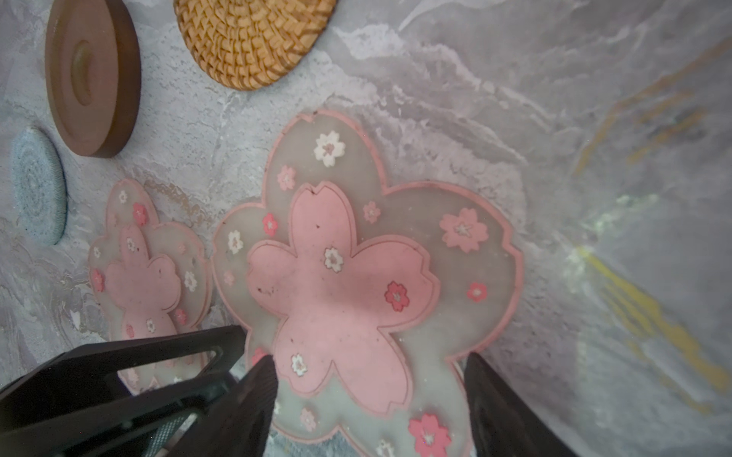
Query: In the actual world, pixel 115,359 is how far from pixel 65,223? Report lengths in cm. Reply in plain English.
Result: approx 20.1 cm
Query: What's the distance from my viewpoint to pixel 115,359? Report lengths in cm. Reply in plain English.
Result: Somewhere near 12.4 cm.
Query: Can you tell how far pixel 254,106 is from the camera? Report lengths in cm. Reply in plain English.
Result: Estimated at 13.0 cm.
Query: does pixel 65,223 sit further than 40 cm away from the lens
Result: No
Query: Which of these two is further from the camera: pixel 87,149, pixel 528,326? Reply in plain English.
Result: pixel 87,149
